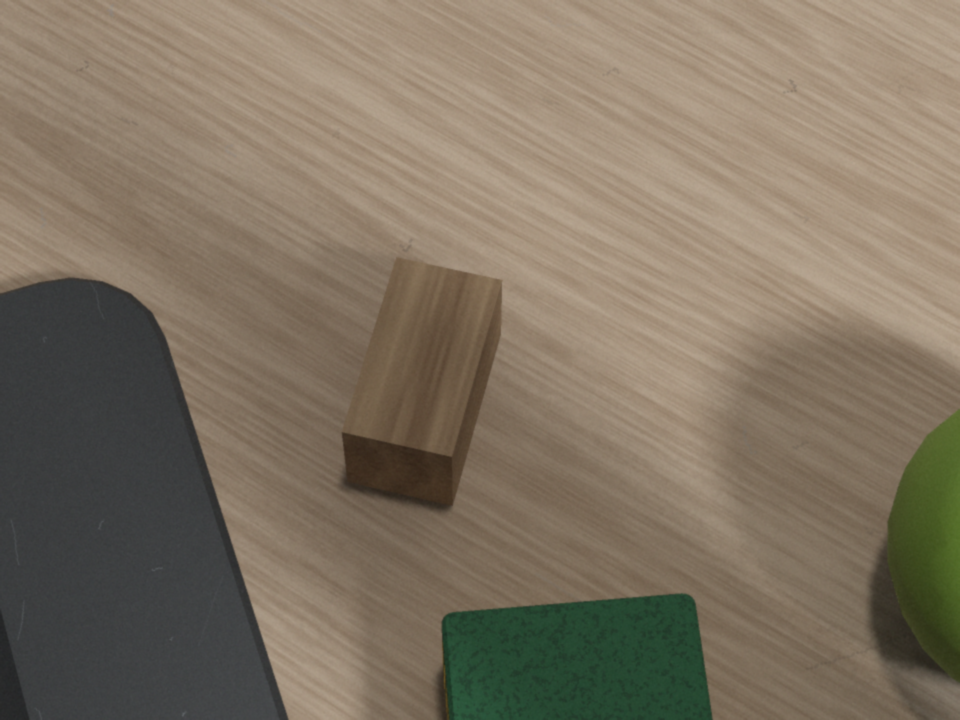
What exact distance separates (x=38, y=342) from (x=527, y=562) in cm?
13.1

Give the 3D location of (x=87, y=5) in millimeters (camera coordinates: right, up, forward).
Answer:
(-106, 96, 601)

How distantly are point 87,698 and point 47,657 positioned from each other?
0.045 feet

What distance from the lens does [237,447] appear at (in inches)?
21.14

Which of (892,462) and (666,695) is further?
(892,462)

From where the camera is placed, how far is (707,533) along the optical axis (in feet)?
1.727

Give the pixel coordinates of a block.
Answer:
(423, 381)

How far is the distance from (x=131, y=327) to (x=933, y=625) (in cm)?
20.5

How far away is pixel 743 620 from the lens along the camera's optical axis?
51.6 centimetres

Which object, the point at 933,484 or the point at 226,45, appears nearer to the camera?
the point at 933,484

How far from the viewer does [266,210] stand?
0.569m

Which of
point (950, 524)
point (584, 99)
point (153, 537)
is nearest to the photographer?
point (950, 524)

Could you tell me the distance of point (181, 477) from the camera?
522 mm

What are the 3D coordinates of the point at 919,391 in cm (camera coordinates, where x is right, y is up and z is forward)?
(10.8, -0.8, 54.5)

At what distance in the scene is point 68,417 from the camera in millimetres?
529

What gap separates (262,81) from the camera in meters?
0.589

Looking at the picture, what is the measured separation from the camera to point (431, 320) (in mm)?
523

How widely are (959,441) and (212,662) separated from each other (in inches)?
6.79
